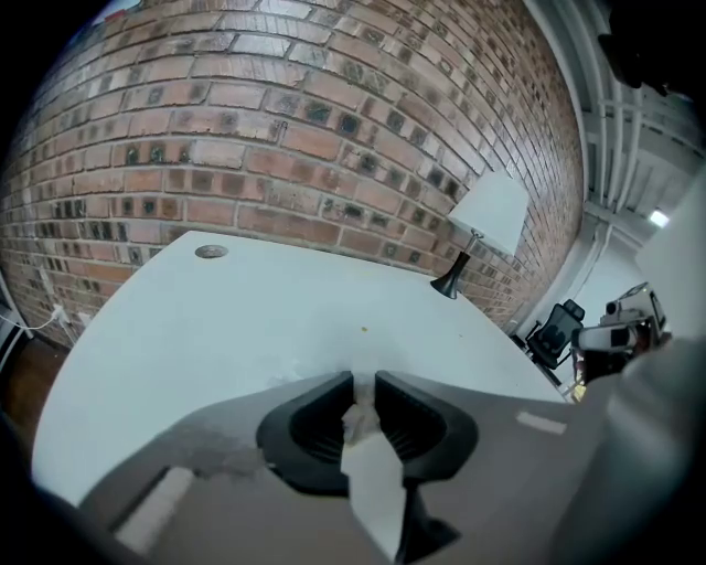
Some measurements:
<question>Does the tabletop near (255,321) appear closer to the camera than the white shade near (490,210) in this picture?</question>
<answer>Yes.</answer>
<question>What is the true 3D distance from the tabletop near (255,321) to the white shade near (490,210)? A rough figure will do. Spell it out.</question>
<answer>Fifty centimetres.</answer>
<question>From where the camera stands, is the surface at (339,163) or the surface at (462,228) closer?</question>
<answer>The surface at (339,163).</answer>
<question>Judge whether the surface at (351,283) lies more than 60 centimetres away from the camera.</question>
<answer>No.</answer>
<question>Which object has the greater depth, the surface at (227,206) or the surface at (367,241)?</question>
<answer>The surface at (367,241).</answer>
